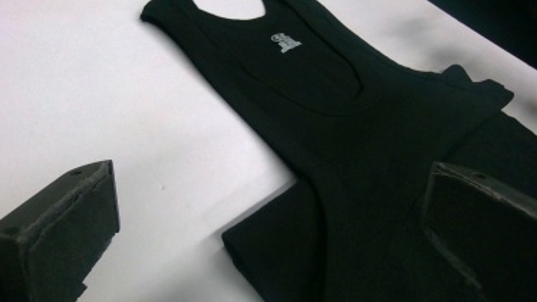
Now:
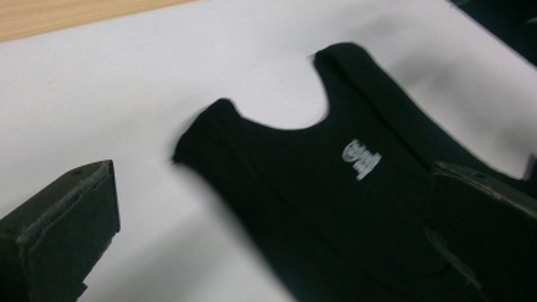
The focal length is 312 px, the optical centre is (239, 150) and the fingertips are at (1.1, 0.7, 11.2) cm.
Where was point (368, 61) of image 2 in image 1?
out of view
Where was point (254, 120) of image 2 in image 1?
[206, 10]
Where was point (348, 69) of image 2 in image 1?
out of view
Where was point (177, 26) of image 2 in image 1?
out of view
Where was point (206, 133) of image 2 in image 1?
[166, 10]
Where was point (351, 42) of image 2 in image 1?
out of view
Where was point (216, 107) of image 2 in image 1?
out of view
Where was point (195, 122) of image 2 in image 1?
out of view
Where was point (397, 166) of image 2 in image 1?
[314, 49]
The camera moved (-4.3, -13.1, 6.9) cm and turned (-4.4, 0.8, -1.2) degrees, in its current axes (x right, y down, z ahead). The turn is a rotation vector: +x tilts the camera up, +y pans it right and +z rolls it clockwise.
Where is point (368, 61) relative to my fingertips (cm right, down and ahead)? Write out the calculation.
In image 1: out of view, so can't triangulate
Depth by eye ≈ 28.2 cm
Right of the camera = (x - centre x) × depth / focal length = (368 - 239) × 28.2 / 312 = 11.7 cm
Down from the camera = (y - centre y) × depth / focal length = (61 - 150) × 28.2 / 312 = -8.0 cm
From the fingertips = (right, down, depth) - fingertips = (11.7, -8.0, 28.2) - (1.1, 0.7, 11.2) = (10.6, -8.7, 17.0) cm
Would closing now pinch that exact spot? no
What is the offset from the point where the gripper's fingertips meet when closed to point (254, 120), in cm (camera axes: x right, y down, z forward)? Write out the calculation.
In image 1: (206, 10)
Lens distortion: small
Corrected for the turn = (206, 10) rotated by (4.4, -0.8, 1.2) degrees = (204, -21)
Shift in y = -21 - 120 = -141 px
Pixels from centre = -21 - 150 = -171 px
Depth = (focal length × move down - pixels from centre × move ahead) / shift = (312 × (-13.1) - (-171) × 6.9) / (-141) = (-4087.2 - (-1179.9)) / (-141) = -2907.3 / (-141) = 20.6 cm
Right of the camera = (x - centre x) × depth / focal length = (254 - 239) × 20.6 / 312 = 1.0 cm
Down from the camera = (y - centre y) × depth / focal length = (120 - 150) × 20.6 / 312 = -2.0 cm
From the fingertips = (right, down, depth) - fingertips = (1.0, -2.0, 20.6) - (1.1, 0.7, 11.2) = (-0.1, -2.7, 9.4) cm
Would closing now pinch that exact spot? no
